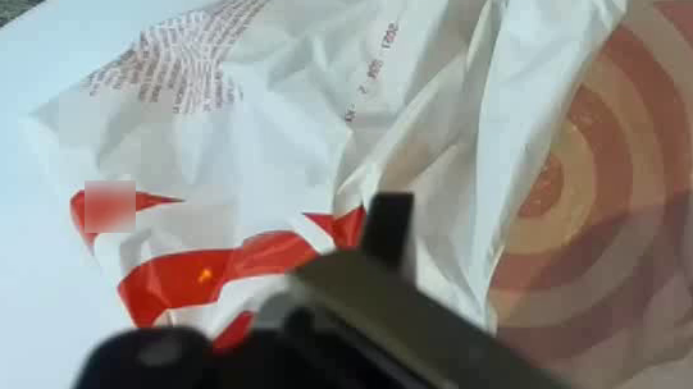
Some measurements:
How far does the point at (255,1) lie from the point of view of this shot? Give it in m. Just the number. 0.43
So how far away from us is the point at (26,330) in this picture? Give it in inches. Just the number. 21
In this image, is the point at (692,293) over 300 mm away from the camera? Yes
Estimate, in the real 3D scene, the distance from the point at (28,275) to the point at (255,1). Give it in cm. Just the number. 19
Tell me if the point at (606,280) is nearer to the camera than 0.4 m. No
